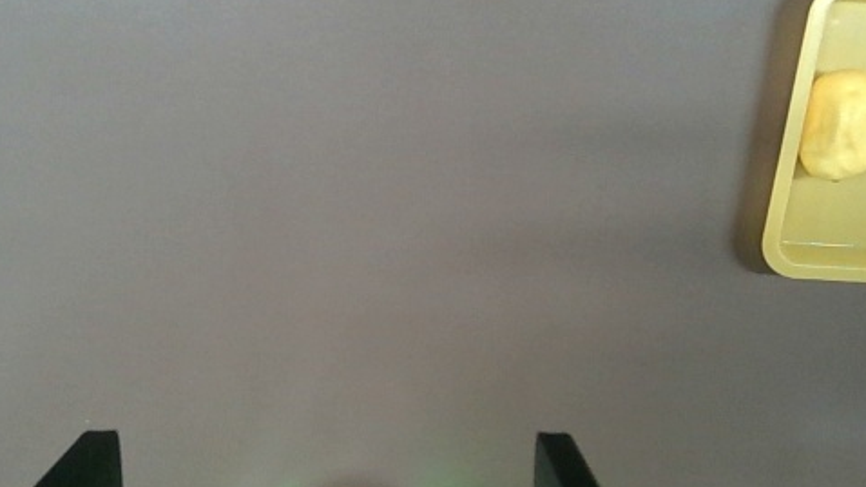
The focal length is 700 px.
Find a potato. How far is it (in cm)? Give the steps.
Location: (845, 124)
Opposite edges: (835, 180), (856, 71)
Size in pixels = √((856 − 835)² + (180 − 71)²) = 111 px
Actual size ≈ 8.9 cm
Depth = focal length × actual size / size in pixels = 700 × 8.9 / 111 = 56.1 cm
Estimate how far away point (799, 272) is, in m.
0.621
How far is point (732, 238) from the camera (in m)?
0.636
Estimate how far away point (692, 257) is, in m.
0.643
